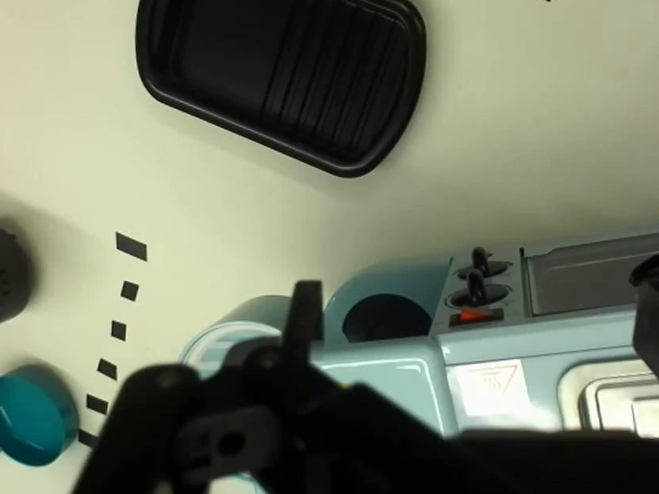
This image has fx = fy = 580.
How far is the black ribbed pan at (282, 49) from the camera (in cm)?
50.5
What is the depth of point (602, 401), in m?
0.276
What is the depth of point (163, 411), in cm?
9.9
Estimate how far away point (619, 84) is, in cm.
45.4
